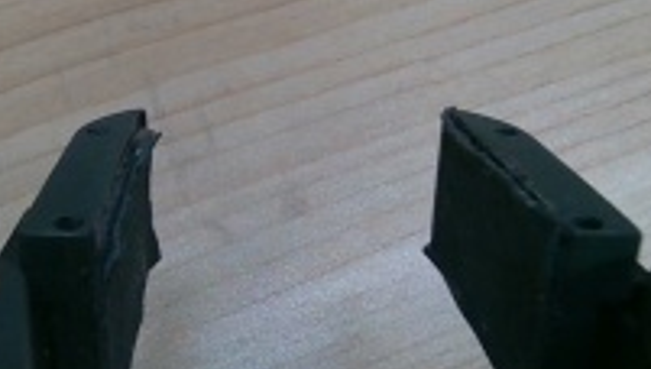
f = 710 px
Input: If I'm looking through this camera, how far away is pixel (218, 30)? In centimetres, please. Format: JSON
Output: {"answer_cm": 16.4}
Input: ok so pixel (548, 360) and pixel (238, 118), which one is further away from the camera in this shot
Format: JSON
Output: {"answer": "pixel (238, 118)"}
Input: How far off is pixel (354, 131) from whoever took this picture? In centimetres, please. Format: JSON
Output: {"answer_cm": 15.8}
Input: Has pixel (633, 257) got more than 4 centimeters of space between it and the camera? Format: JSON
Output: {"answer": true}
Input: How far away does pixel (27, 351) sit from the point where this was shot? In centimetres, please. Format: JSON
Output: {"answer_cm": 6.0}
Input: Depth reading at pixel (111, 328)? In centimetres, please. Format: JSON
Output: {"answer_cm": 7.8}
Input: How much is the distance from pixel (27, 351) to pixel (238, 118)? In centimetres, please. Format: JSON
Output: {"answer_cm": 10.0}
